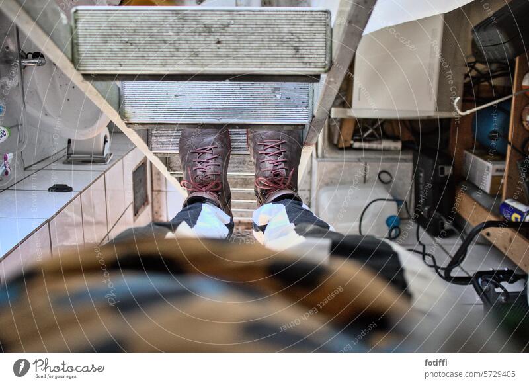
**Question:** Is the toilet paper roll seen at <91, 144> nearer the camera than the black object on floor seen at <433, 190>, or is it the reverse?
A) the toilet paper roll
B) the black object on floor
**Answer:** A)

**Question:** What's nearer the camera in this picture, the brown leather boot seen at <206, 166> or the toilet paper holder seen at <89, 150>?
A) the brown leather boot
B) the toilet paper holder
**Answer:** A)

**Question:** From the camera, how far is the cardboard box seen at <484, 170>?
A) 0.5 meters
B) 2.5 meters
C) 1.2 meters
**Answer:** B)

**Question:** Distance of pixel <379, 319> from camera < 0.8 meters?
A) No
B) Yes
**Answer:** A)

**Question:** Say the depth of pixel <405, 76>.
A) 2.3 meters
B) 1.1 meters
C) 10.6 meters
D) 4.9 meters
**Answer:** A)

**Question:** Work out how far pixel <105, 43> is from the camera's viewpoint.
A) 2.2 meters
B) 0.9 meters
C) 1.4 meters
D) 0.6 meters
**Answer:** C)

**Question:** dist the toilet paper roll seen at <91, 144> to the black object on floor seen at <433, 190>?
A) 0.6 meters
B) 1.3 meters
C) 0.3 meters
**Answer:** B)

**Question:** Tell me the distance from the viewpoint to pixel <322, 159>.
A) 2.8 meters
B) 1.3 meters
**Answer:** A)

